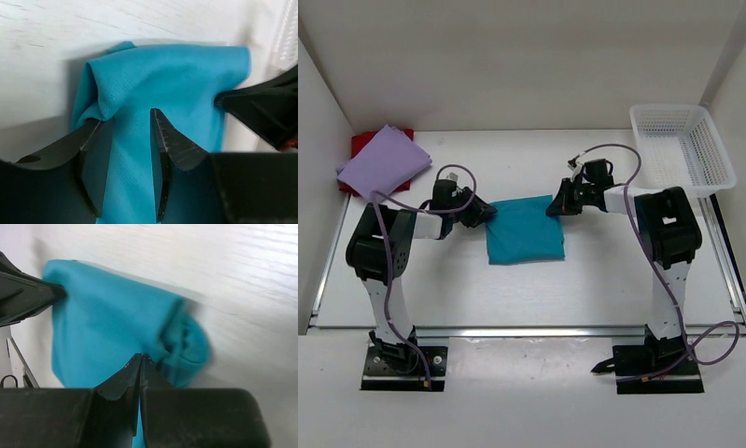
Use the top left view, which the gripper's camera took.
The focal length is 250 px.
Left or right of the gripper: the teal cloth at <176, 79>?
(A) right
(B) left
A
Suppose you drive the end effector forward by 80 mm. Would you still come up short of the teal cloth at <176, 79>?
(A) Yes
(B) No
B
